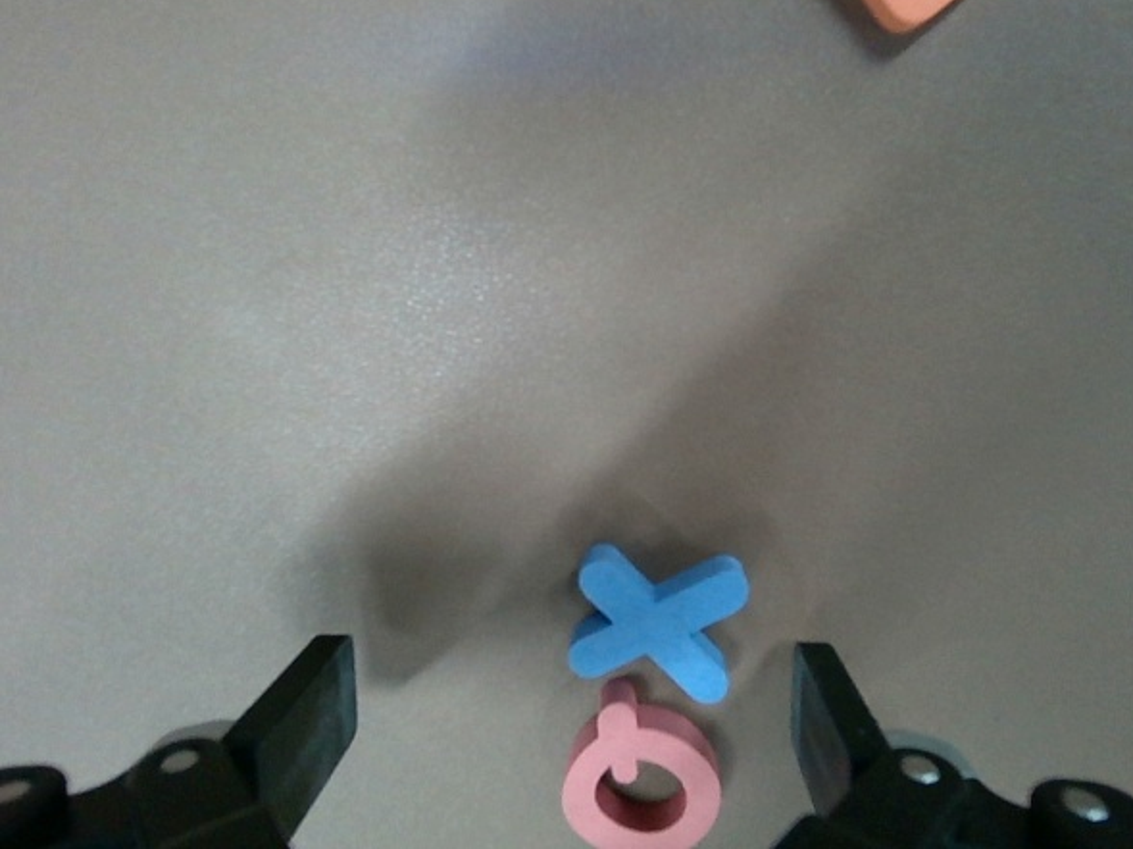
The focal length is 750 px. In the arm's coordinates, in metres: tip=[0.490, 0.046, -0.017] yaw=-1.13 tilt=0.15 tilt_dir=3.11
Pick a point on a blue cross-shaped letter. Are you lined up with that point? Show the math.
Blue cross-shaped letter: pixel (647, 618)
Where the gripper would land: (574, 677)
Error right in the image ≈ 0.017 m
Error up in the image ≈ 0.024 m
Image right, in the arm's axes = (cos(yaw), sin(yaw)) = (cos(-1.13), sin(-1.13)) = (0.427, -0.904)
Image up, in the arm's axes = (-sin(yaw), cos(yaw)) = (0.904, 0.427)
Move = error right × image right + error up × image up = 0.017 × (0.427, -0.904) + 0.024 × (0.904, 0.427) = (0.029, -0.005) m
Target = tip + move = (0.490, 0.046) + (0.029, -0.005) = (0.519, 0.041) m
Length of the move = √(0.029² + (-0.005)²) = 0.029 m
Lined up (within 0.02 m)? 0.029 ≥ 0.02, so no
